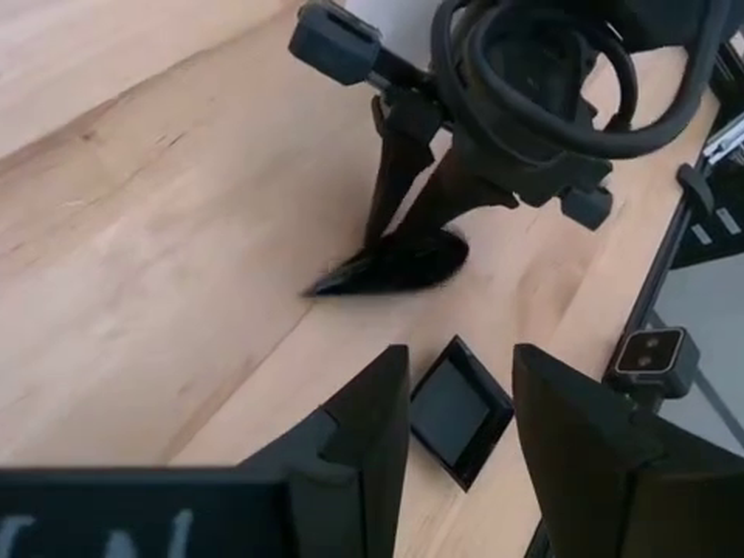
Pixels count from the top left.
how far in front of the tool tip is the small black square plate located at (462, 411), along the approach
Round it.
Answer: Roughly 16cm.
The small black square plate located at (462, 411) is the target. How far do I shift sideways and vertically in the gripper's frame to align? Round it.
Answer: 1cm right, 12cm down.
